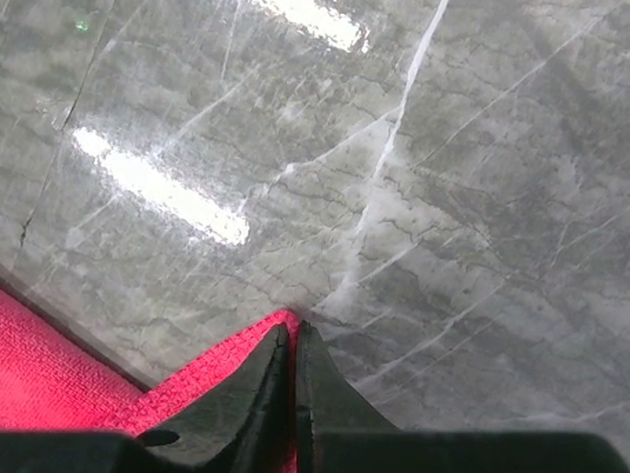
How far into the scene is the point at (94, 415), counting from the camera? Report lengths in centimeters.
16.4 cm
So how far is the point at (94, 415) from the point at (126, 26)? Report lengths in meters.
0.113 m
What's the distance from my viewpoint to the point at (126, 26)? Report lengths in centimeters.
14.0 cm
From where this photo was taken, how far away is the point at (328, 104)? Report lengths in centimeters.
13.5 cm
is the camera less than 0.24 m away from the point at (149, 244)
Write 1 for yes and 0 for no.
1
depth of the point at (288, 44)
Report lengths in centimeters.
13.4 cm
